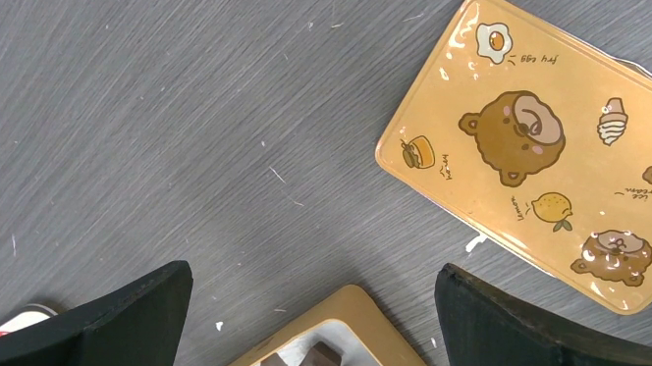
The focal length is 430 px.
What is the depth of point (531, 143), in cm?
24.5
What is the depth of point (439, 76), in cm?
24.8
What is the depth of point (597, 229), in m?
0.247
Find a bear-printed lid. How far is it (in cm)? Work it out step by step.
Position in the image: (584, 205)
Endpoints: (516, 254), (629, 63)
Size in the image = sqrt((629 - 516)**2 + (254 - 63)**2) = 222 px
Physical size ~ 12.0 cm
Depth = focal length * physical size / size in the image = 430 * 12.0 / 222 = 23.2 cm
